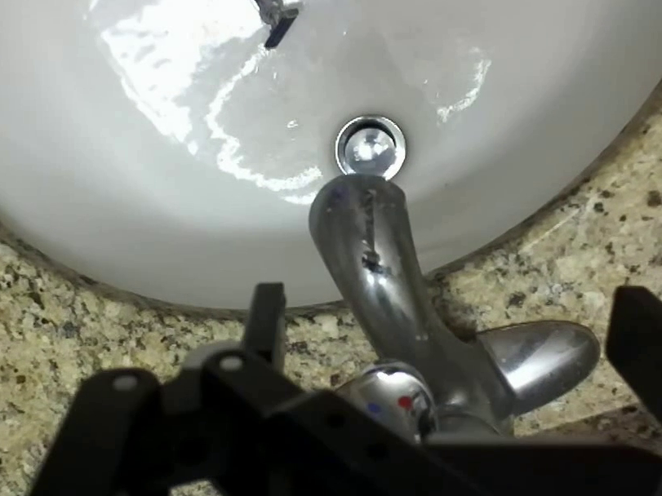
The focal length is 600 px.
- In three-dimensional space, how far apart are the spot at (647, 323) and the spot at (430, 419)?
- roughly 12 cm
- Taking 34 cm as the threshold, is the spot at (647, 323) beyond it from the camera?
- no
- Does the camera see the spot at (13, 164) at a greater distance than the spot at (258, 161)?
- no
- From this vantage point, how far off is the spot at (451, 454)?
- roughly 9 cm
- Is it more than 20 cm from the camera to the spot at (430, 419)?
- yes
